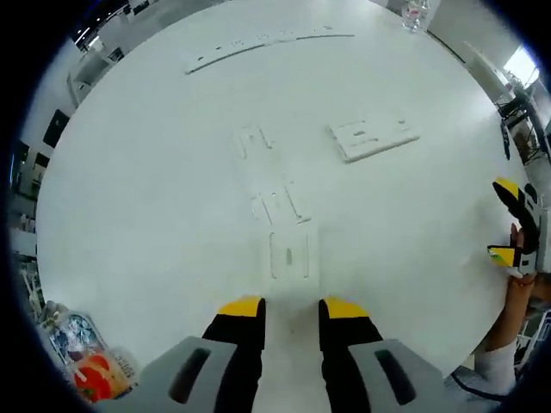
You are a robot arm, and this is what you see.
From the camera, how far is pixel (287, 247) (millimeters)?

Estimated at 130 millimeters.

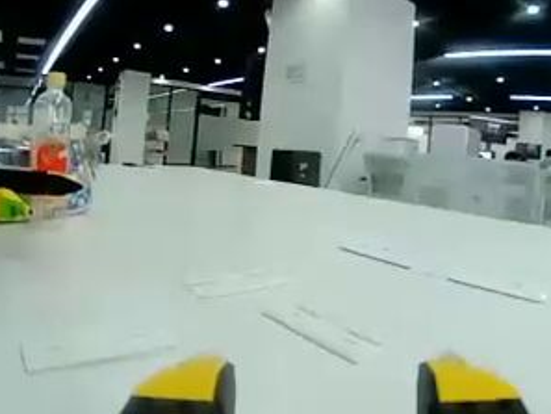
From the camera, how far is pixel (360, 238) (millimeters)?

Estimated at 635 millimeters.

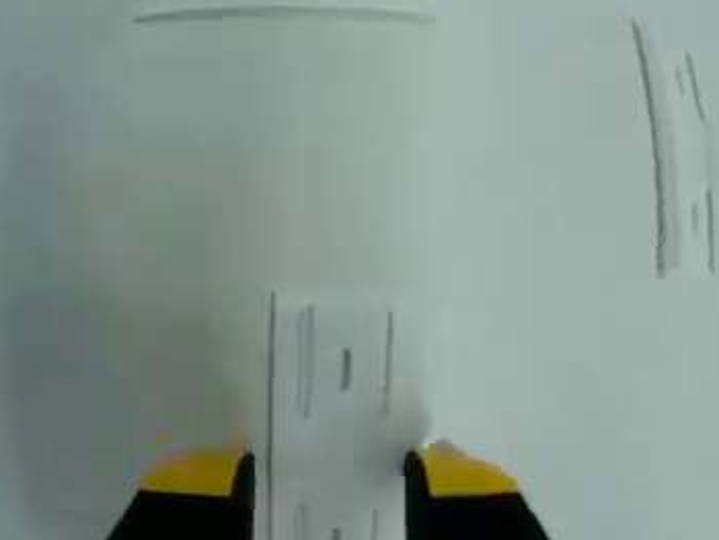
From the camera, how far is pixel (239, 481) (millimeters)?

Estimated at 89 millimeters.

